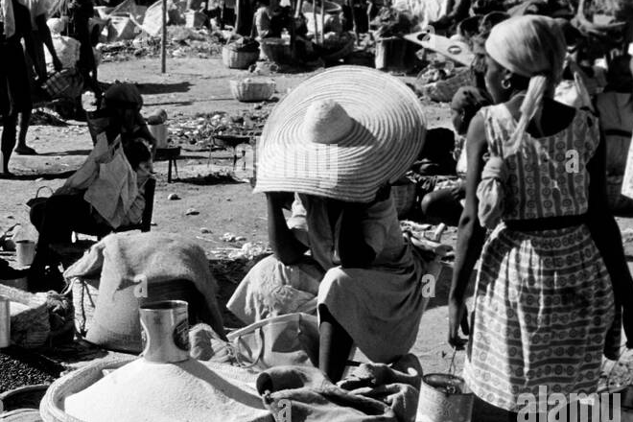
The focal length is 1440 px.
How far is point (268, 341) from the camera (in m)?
5.867
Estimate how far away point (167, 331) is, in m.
5.211
